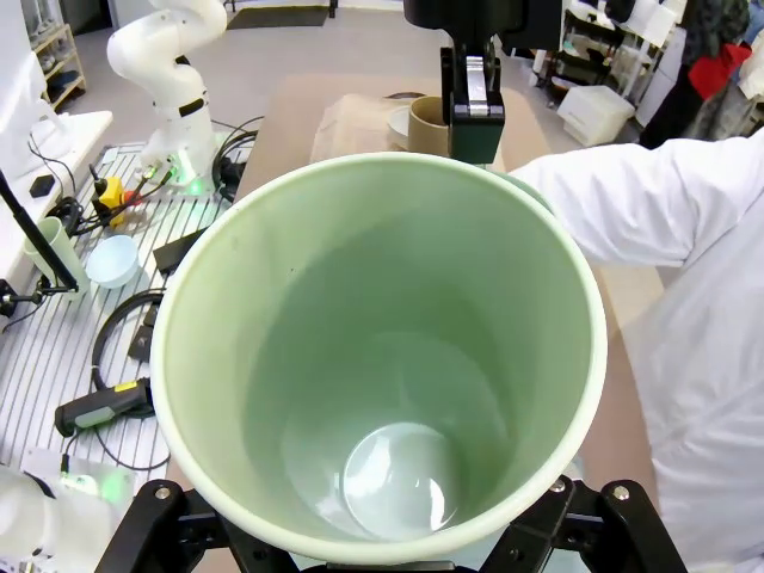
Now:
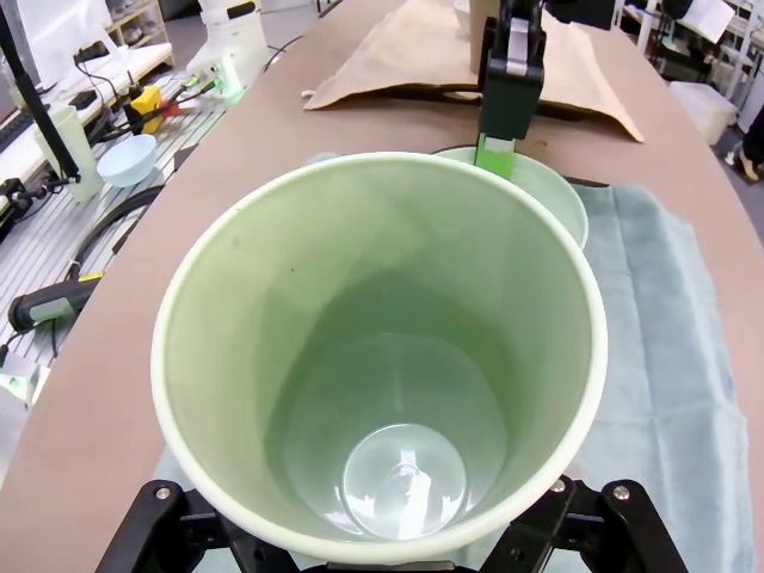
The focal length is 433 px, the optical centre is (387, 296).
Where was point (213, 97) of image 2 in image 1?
[170, 185]
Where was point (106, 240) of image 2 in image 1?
[115, 343]
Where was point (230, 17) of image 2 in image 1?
[182, 115]
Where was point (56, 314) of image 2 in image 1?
[101, 420]
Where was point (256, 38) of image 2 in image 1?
[206, 130]
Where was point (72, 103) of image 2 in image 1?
[32, 191]
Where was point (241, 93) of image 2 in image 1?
[197, 180]
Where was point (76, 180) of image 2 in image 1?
[75, 290]
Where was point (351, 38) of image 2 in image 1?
[300, 147]
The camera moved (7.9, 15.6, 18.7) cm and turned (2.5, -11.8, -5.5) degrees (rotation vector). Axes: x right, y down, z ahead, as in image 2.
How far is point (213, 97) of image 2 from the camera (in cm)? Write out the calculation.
Match in image 1: (170, 185)
Lens distortion: too large to triangulate
Depth by eye ≈ 76.2 cm
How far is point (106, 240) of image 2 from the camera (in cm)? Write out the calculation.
Match in image 1: (115, 343)
Lens distortion: too large to triangulate
Depth by eye ≈ 55.4 cm
